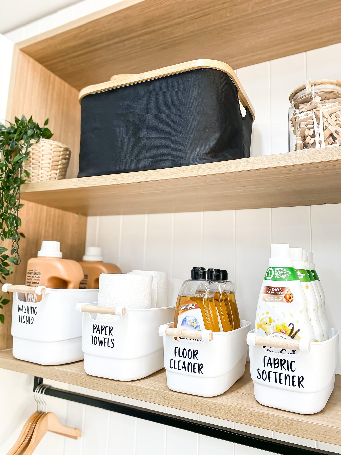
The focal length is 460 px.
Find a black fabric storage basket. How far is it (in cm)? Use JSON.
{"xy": [163, 120], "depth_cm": 101.7}
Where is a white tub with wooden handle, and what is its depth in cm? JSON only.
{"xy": [123, 341], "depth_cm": 94.1}
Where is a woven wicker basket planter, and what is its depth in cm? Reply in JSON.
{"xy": [47, 161], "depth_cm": 118.9}
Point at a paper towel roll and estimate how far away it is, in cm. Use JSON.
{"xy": [123, 292], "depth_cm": 97.3}
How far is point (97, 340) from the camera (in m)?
0.968
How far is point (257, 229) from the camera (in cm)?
118.7
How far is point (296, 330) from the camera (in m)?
0.821
